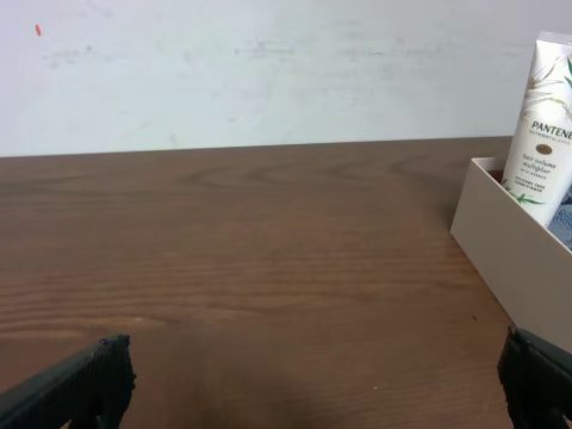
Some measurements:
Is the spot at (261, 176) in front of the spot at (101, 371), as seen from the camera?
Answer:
no
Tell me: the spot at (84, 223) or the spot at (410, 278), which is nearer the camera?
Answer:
the spot at (410, 278)
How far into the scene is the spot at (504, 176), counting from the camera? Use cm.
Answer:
34.9 cm
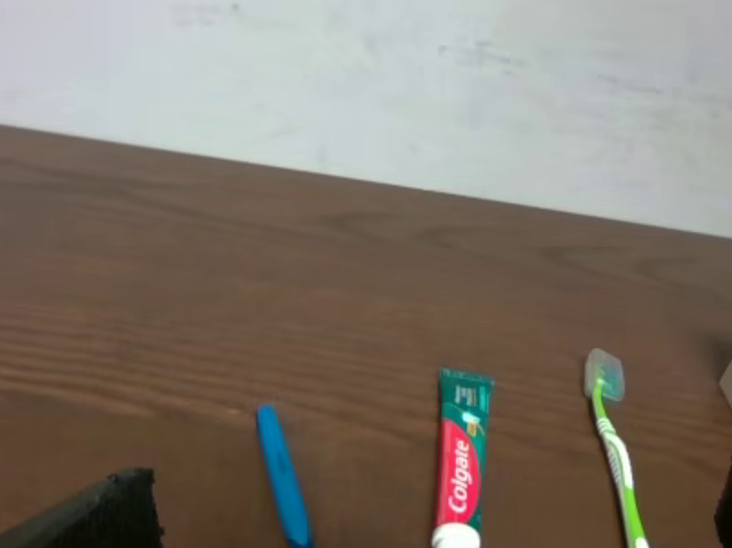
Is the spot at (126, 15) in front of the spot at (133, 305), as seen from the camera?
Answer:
no
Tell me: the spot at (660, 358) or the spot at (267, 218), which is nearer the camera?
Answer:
the spot at (660, 358)
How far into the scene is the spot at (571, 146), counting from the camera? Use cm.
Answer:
57.7 cm
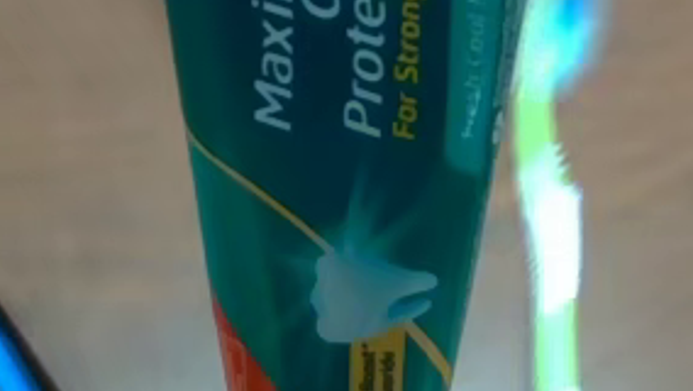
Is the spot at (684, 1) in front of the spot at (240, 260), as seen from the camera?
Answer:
no
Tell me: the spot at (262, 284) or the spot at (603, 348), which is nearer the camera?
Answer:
the spot at (262, 284)
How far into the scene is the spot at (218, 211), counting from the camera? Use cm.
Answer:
6.1 cm
